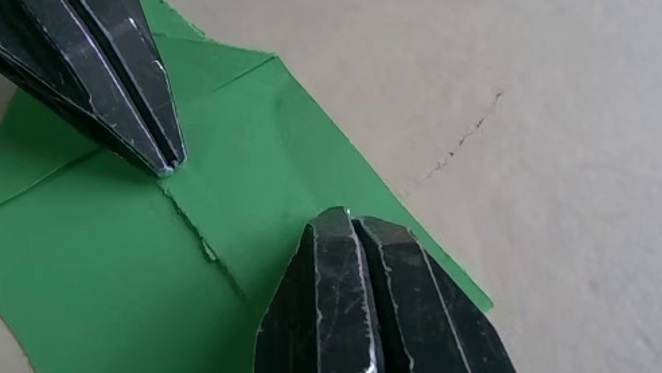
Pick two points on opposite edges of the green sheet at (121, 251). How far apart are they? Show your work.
Real size ~ 7.5 cm
Edge pixels: (5, 318), (336, 128)
Size in the image = sqrt((336 - 5)**2 + (318 - 128)**2) = 382 px
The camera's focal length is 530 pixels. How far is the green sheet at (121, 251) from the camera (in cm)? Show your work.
Distance = focal length * real size / size in the image = 530 * 7.5 / 382 = 10.4 cm
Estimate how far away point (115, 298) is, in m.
0.10
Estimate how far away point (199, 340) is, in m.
0.09
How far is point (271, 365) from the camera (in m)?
0.06
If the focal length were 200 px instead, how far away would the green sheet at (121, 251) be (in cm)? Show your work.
Distance = focal length * real size / size in the image = 200 * 7.5 / 382 = 3.9 cm
